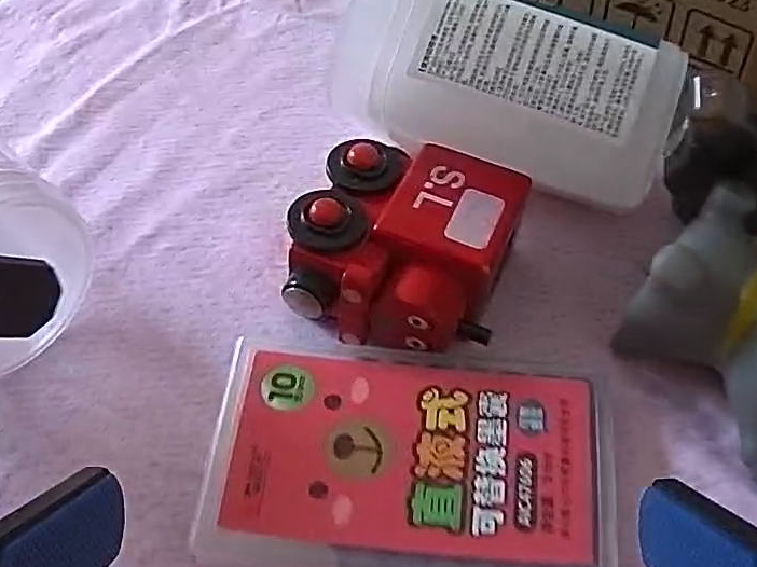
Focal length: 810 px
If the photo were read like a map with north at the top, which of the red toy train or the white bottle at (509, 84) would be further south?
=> the red toy train
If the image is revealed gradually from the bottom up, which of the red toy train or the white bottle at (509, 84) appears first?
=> the red toy train
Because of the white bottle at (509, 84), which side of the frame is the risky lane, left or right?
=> right
